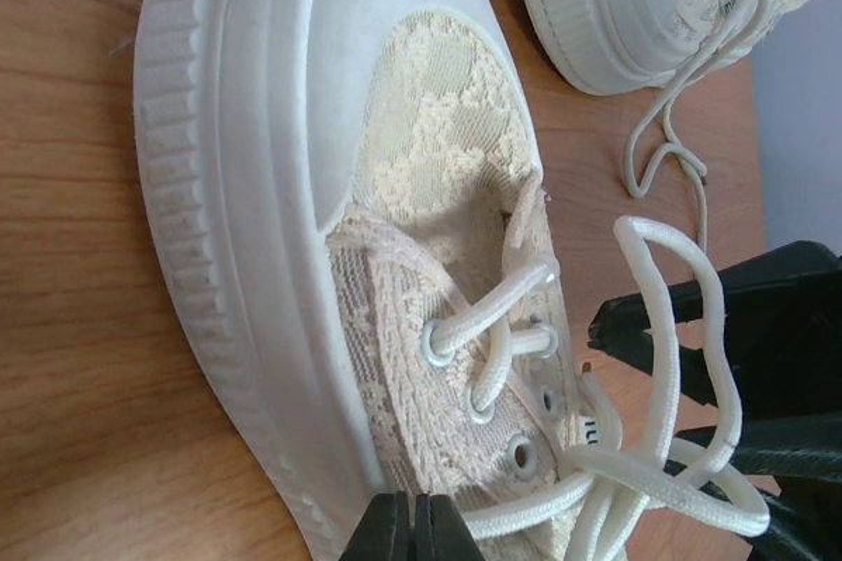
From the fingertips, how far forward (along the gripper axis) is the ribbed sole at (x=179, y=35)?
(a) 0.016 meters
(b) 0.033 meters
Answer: b
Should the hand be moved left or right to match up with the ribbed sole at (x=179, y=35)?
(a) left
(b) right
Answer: a
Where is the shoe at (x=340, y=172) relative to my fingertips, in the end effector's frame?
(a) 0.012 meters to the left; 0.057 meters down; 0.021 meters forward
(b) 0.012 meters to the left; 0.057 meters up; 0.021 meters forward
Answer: b
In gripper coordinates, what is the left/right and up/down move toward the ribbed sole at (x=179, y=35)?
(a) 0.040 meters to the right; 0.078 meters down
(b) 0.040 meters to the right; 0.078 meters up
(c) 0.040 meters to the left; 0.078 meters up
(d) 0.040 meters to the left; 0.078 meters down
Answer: c
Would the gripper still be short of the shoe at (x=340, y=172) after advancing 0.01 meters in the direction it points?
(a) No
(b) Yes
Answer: b
